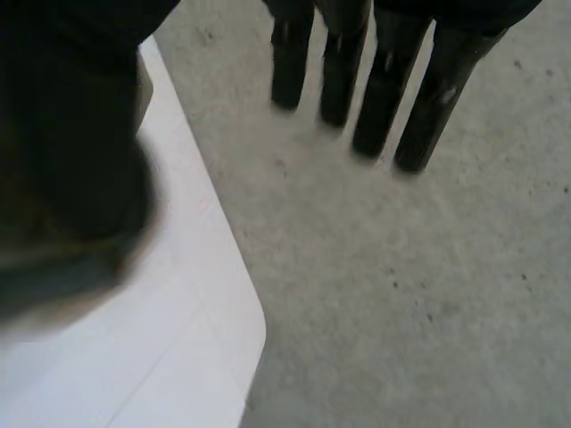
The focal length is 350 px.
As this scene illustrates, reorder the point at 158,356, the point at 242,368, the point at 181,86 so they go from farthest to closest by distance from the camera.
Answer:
the point at 181,86 > the point at 242,368 > the point at 158,356

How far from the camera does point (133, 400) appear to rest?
0.242m

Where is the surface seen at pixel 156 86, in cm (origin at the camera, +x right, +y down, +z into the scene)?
(-16.9, -16.7, 47.1)

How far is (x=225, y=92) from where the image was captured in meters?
0.503

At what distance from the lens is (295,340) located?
56.8 centimetres

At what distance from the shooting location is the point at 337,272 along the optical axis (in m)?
0.535

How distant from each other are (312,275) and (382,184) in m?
0.173

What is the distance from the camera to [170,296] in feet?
1.069

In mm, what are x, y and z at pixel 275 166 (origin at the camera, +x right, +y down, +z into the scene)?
(-10, -65, 515)

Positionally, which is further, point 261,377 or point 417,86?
point 261,377

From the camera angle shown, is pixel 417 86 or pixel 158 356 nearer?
pixel 158 356

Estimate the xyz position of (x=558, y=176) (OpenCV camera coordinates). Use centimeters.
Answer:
(37.1, -4.7, 46.8)

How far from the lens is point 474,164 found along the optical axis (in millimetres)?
478

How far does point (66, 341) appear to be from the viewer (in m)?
0.209

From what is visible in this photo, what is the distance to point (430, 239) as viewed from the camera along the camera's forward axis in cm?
50.7

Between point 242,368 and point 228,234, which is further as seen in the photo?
point 228,234

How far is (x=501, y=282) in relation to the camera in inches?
19.98

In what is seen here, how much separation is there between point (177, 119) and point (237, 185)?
0.412 ft

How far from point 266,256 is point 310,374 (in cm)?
21.4

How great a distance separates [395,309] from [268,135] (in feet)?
1.067

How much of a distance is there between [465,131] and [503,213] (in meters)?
0.128

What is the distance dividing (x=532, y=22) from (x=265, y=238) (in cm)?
45.0

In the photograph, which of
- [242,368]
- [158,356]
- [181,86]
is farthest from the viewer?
[181,86]
